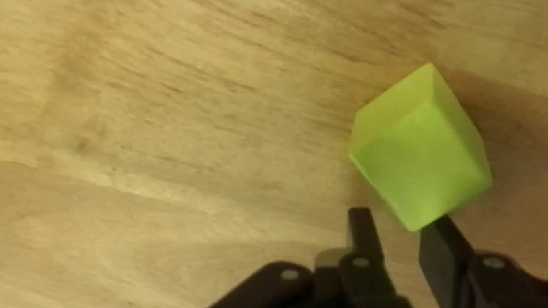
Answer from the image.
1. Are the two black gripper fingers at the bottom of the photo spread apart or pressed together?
Spread apart
2. How far off is the point at column 526, row 294 from whoever took this picture?
10.2 cm
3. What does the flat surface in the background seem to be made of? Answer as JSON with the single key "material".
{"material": "wood"}
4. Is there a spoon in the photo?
No, there's no spoon
